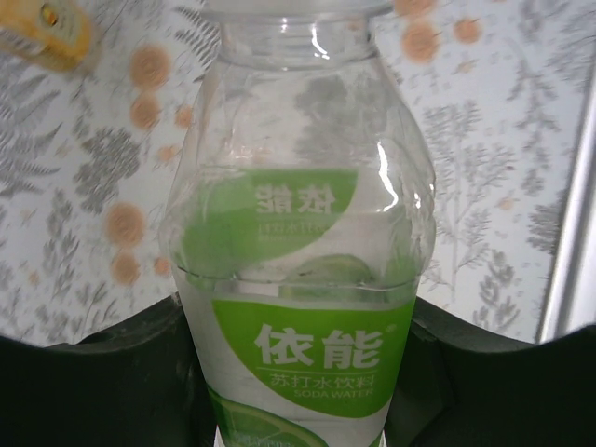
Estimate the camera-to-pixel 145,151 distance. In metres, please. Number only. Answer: 0.336
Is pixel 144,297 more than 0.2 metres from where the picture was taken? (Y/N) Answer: Y
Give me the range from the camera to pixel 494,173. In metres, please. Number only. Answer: 0.302
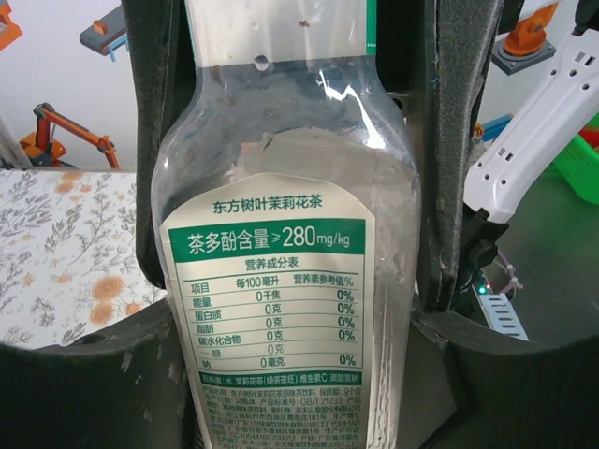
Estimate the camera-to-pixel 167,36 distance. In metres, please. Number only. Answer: 0.084
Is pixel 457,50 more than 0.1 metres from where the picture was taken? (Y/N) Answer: N
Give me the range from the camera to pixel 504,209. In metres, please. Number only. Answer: 0.401
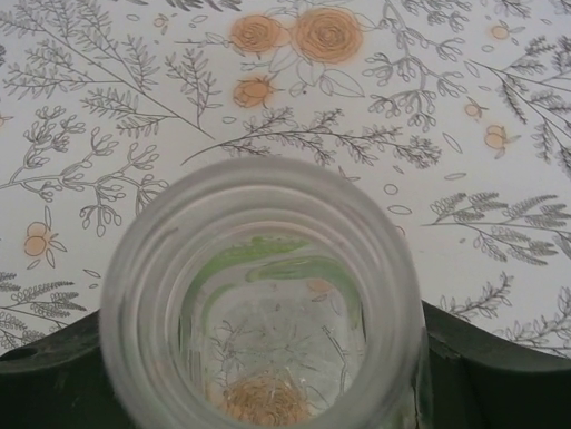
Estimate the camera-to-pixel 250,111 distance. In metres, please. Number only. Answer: 0.234
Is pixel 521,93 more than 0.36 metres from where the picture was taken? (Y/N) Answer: N
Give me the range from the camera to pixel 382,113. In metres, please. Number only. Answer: 0.233
